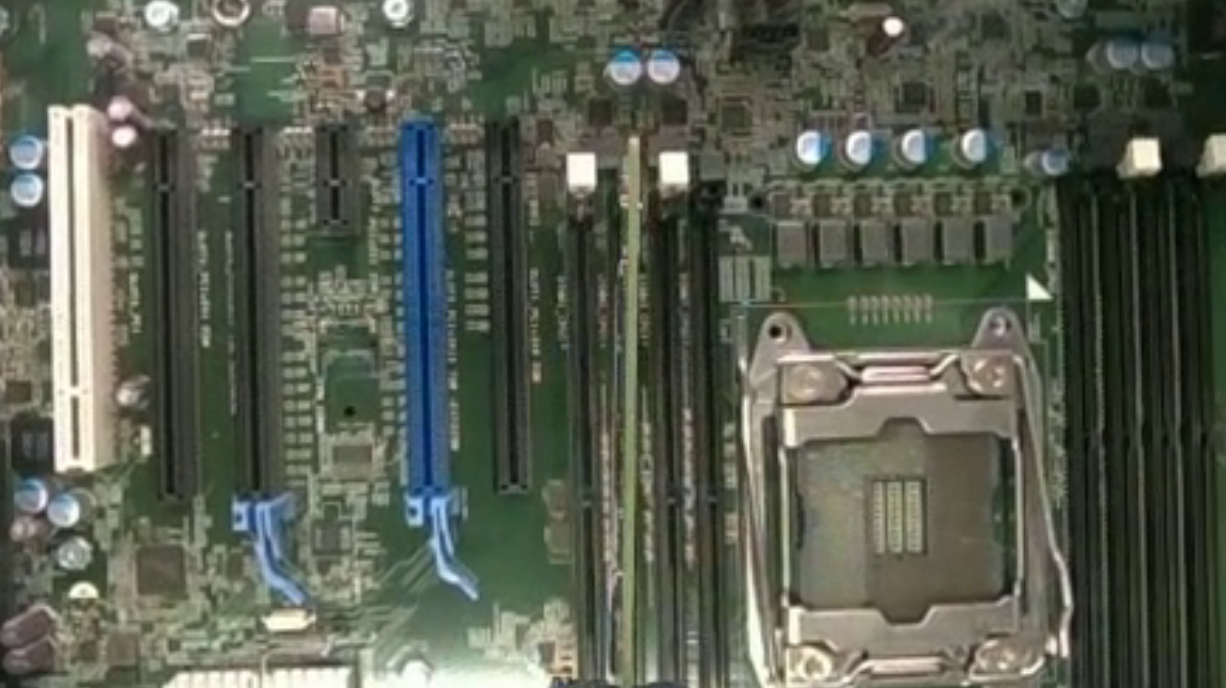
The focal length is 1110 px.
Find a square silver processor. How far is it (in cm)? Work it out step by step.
Pixel: (906, 568)
Edge pixels: (896, 350), (913, 685)
Size in pixels = √((913 − 896)² + (685 − 350)²) = 335 px
True size ≈ 8.3 cm
Distance from the camera = focal length × true size ÷ size in pixels = 1110 × 8.3 ÷ 335 = 27.5 cm
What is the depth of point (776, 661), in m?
0.274
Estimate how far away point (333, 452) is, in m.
0.273
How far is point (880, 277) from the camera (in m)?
0.278
